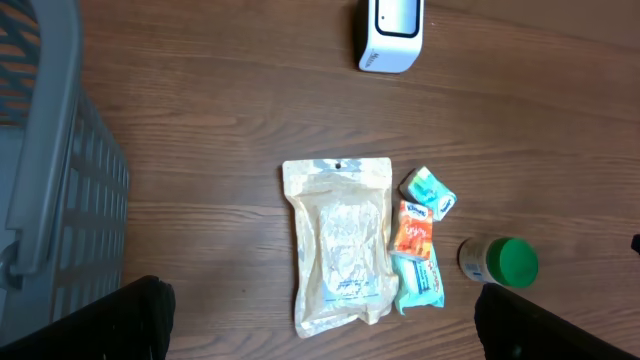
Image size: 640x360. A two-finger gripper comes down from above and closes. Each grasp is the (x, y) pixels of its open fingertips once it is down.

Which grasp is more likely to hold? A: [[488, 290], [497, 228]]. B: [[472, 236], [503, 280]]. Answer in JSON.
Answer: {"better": "A", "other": "finger_hits_object"}

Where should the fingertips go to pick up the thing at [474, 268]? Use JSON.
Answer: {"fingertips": [[500, 231], [502, 292]]}

